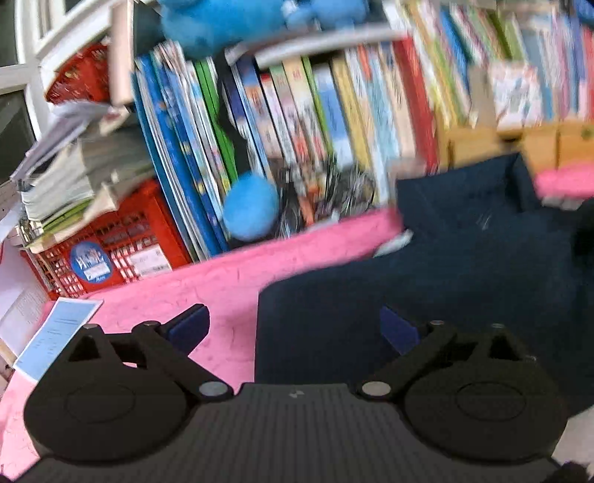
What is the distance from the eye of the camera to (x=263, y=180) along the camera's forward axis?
31.0 cm

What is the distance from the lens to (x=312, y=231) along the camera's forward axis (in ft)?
1.115

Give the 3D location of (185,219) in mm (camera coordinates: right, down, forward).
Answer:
(-139, -27, 330)

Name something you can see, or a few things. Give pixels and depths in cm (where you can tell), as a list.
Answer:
- pink table cover (230, 282): 29.9 cm
- red crate (122, 241): 33.1 cm
- navy garment (464, 289): 16.0 cm
- blue sheet (55, 338)
- blue ball (250, 208): 30.5 cm

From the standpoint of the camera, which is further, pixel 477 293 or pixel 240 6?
pixel 240 6

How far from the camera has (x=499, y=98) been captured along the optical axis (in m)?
0.265

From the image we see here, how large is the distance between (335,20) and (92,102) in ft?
1.056

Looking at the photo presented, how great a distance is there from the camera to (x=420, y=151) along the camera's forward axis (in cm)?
32.9

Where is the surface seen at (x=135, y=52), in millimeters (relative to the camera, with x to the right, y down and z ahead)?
(-194, -227, 236)

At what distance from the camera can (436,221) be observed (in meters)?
0.237

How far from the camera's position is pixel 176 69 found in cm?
25.4

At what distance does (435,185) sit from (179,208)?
298mm

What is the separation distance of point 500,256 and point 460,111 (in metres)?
0.286

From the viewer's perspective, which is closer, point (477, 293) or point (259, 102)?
point (477, 293)

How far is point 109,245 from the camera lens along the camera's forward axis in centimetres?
33.4

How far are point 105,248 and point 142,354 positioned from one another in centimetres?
34.8

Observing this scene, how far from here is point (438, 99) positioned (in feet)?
1.095
